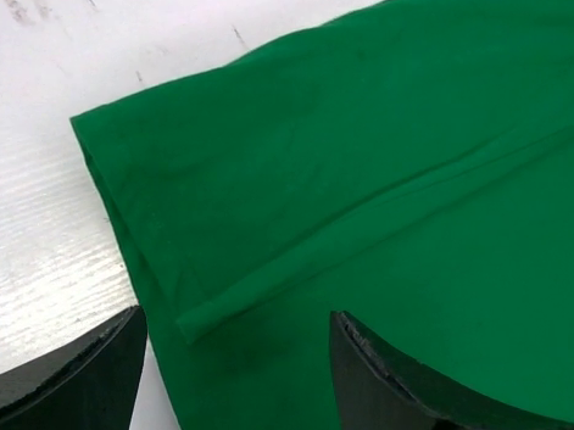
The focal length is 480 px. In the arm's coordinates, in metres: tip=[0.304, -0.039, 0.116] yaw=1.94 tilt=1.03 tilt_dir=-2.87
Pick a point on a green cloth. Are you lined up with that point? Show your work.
Green cloth: at (419, 165)
Where the gripper would land, going straight down: (211, 323)
Offset right in the picture ≈ 0.121 m
Offset up in the picture ≈ 0.095 m
Picture right, in the arm's axes = (cos(yaw), sin(yaw)) = (cos(1.94), sin(1.94)) = (-0.361, 0.933)
Picture up, in the arm's axes = (-sin(yaw), cos(yaw)) = (-0.933, -0.361)
Move = offset right × picture right + offset up × picture up = 0.121 × (-0.361, 0.933) + 0.095 × (-0.933, -0.361) = (-0.132, 0.079) m
New position = tip + move = (0.304, -0.039) + (-0.132, 0.079) = (0.172, 0.040) m
Distance to move = √((-0.132)² + 0.079²) = 0.154 m
Lined up (within 0.02 m)? 0.154 ≥ 0.02, so no
